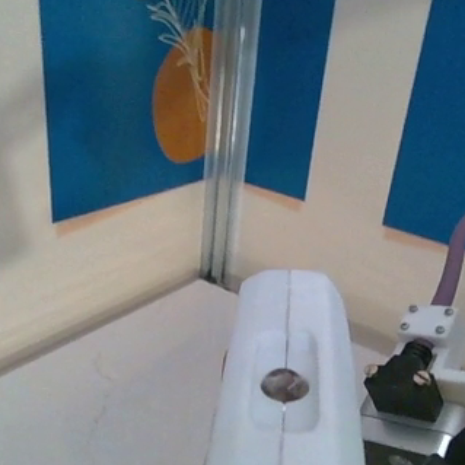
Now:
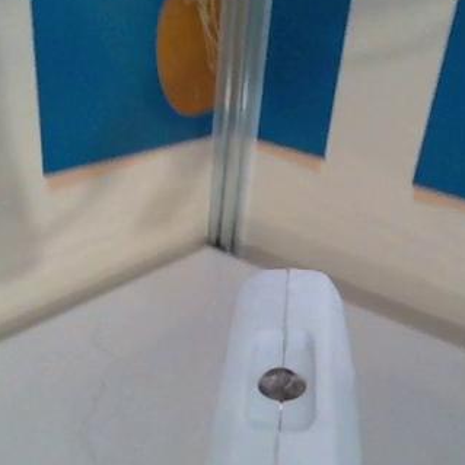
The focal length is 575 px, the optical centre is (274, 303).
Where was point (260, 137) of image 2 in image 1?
[246, 180]
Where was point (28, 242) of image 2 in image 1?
[38, 280]
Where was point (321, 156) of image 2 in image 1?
[301, 198]
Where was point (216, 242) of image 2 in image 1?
[207, 275]
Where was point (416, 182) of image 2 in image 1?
[385, 222]
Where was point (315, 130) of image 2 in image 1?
[296, 175]
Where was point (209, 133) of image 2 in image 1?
[200, 177]
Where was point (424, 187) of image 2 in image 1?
[393, 226]
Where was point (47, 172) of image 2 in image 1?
[56, 218]
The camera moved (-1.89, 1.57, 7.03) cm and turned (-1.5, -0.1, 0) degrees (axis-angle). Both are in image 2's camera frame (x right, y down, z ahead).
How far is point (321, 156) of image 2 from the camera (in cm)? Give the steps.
Match in image 1: (301, 198)
Lens distortion: small
Without the rotation = (301, 198) rotated by (1.5, 0.1, 0) degrees = (302, 182)
Parallax in y = 182 - 156 = 26 px
Pixels from centre = 182 - 303 = -121 px
Depth = (focal length * move down - pixels from centre * move ahead) / parallax = (575 * 1.57 - (-121) * 7.03) / 26 = (902.75 - (-850.63)) / 26 = 1753.38 / 26 = 67.4 cm
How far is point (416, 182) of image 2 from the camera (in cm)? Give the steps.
Match in image 1: (385, 222)
Lens distortion: small
Without the rotation = (385, 222) rotated by (1.5, 0.1, 0) degrees = (386, 207)
Parallax in x = 386 - 416 = -30 px
Pixels from centre = 386 - 274 = 112 px
Depth = (focal length * move right - pixels from centre * move ahead) / parallax = (575 * (-1.89) - 112 * 7.03) / (-30) = (-1086.75 - 787.36) / (-30) = -1874.11 / (-30) = 62.5 cm
